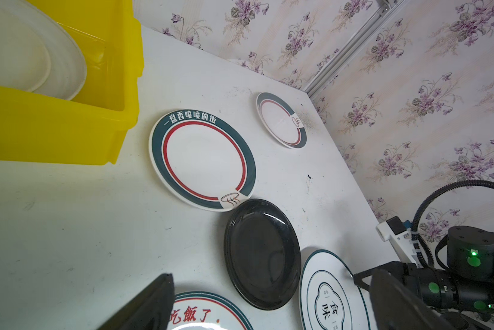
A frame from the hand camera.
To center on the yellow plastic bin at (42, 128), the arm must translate left.
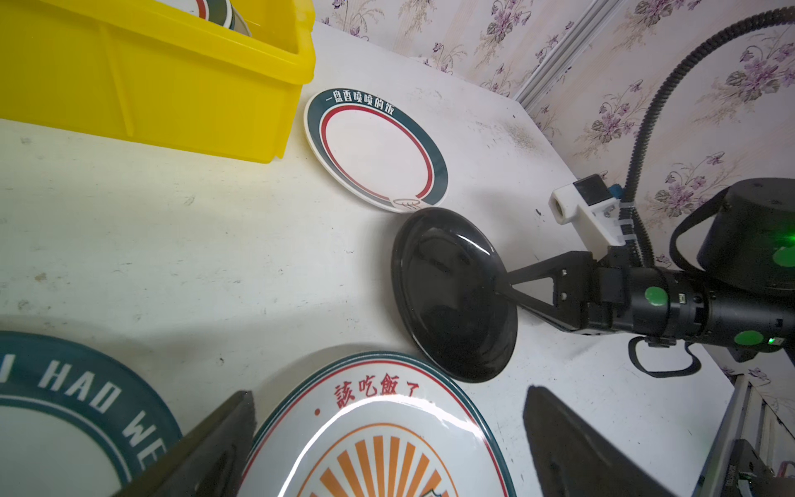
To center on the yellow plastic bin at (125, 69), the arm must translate left.
